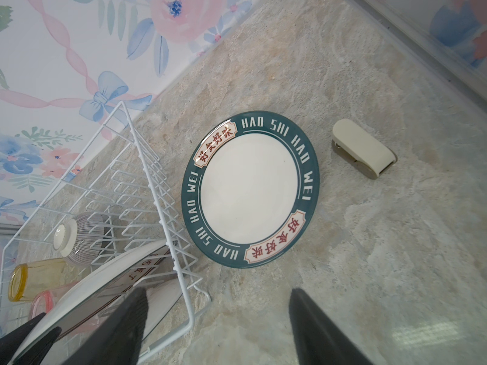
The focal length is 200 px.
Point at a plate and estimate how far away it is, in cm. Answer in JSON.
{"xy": [250, 180], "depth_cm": 29.1}
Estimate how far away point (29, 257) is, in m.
0.657
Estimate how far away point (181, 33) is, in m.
0.424
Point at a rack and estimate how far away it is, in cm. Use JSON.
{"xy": [127, 194], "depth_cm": 43.8}
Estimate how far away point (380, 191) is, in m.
0.221
